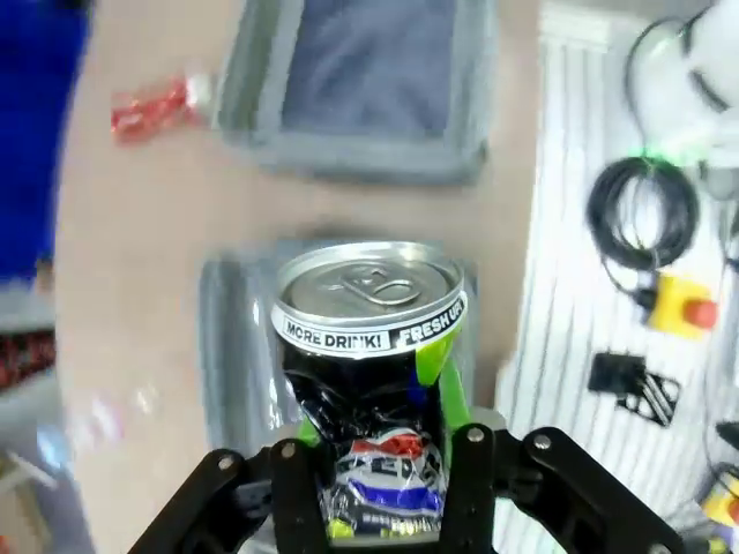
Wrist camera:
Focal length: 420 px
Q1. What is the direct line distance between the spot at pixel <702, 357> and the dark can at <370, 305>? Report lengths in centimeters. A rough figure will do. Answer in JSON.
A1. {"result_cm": 60}

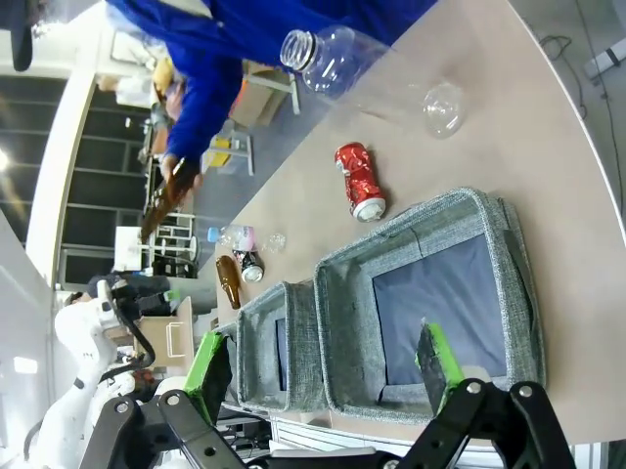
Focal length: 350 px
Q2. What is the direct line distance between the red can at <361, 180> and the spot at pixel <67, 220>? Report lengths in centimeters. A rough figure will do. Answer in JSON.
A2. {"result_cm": 602}

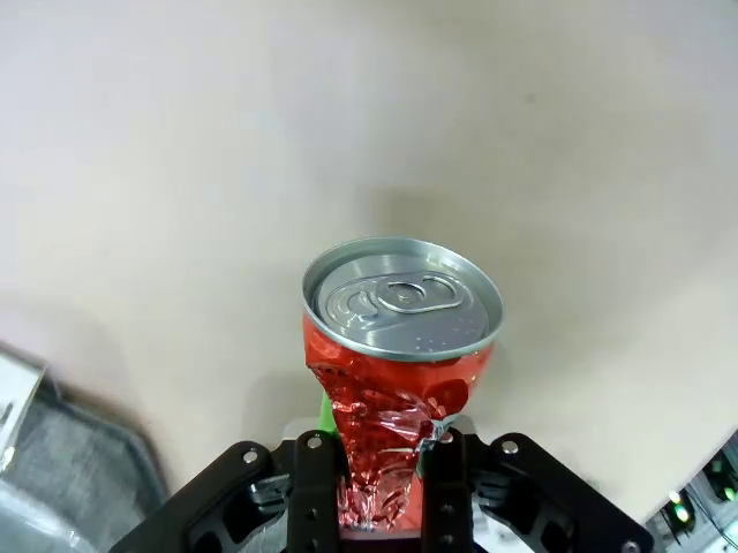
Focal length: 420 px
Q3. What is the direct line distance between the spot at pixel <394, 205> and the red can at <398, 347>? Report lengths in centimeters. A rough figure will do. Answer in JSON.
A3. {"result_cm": 8}

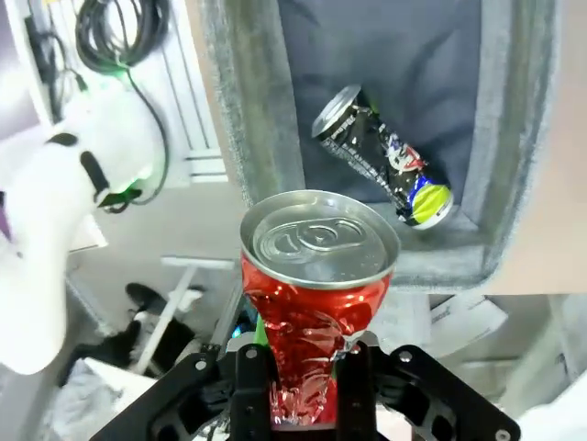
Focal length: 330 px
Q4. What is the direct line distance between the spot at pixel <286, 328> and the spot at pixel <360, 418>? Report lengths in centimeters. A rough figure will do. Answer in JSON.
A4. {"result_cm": 4}

